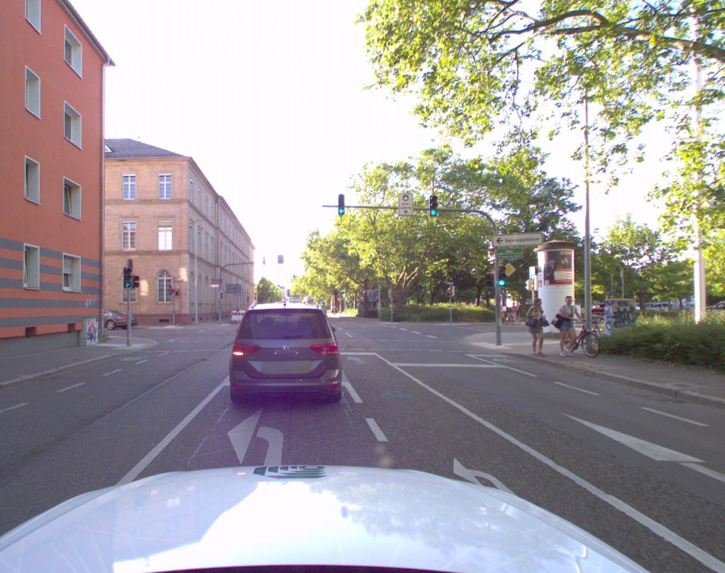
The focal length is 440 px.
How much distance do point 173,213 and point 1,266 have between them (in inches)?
955

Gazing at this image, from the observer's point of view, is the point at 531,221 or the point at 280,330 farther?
the point at 531,221

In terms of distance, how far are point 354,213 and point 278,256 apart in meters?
7.77

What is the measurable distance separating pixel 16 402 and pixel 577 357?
13756 mm

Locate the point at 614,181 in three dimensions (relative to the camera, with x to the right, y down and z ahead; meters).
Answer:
(6.67, -2.82, 13.52)

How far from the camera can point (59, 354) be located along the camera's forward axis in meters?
12.1

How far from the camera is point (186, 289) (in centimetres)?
3340

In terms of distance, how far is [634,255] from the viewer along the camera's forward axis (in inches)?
1808

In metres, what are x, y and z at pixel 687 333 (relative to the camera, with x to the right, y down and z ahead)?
(7.46, 1.12, 11.86)

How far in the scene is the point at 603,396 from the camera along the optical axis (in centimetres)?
859

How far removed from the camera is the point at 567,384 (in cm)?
977

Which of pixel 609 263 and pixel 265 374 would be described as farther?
pixel 609 263

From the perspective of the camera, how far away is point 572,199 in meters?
41.8

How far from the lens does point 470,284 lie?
51.4 metres

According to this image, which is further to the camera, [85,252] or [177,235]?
[177,235]

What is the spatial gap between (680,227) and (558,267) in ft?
18.9

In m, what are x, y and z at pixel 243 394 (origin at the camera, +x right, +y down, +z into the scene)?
(-1.72, 1.53, 5.96)

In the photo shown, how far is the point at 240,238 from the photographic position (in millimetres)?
64829

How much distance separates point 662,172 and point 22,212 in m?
19.7

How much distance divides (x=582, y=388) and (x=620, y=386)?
44.6 inches

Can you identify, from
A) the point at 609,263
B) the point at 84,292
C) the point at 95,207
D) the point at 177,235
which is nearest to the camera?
the point at 84,292

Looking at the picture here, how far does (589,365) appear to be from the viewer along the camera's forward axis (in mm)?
12040

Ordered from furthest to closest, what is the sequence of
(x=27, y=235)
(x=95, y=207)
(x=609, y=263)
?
1. (x=609, y=263)
2. (x=95, y=207)
3. (x=27, y=235)
